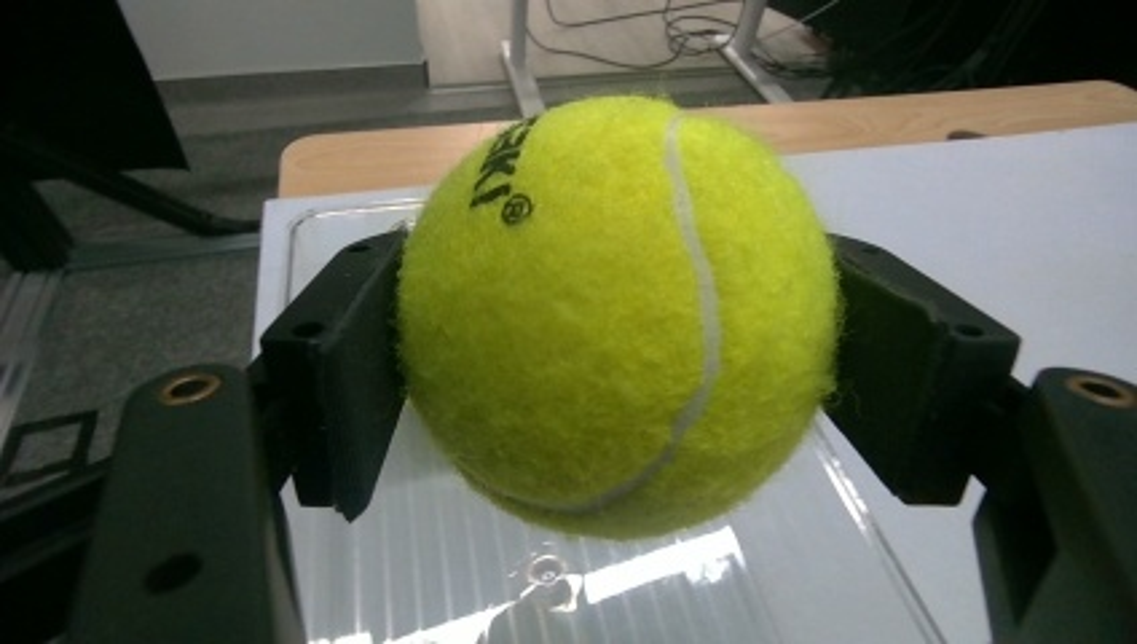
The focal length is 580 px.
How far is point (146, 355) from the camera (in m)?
1.04
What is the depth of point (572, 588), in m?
0.21
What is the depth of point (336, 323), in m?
0.08
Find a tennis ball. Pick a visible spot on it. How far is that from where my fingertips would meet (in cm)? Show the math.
Where the fingertips would meet: pixel (593, 296), depth ≈ 10.8 cm
Tennis ball: pixel (618, 277), depth ≈ 7.3 cm
Ahead = object depth - fingertip depth = 7.3 - 10.8 = -3.5 cm
Right of the fingertips ≈ 0.2 cm
Down from the fingertips ≈ -0.1 cm
Straight-line distance = √(ahead² + right² + down²) = √((-3.5)² + 0.2² + (-0.1)²) = 3.5 cm
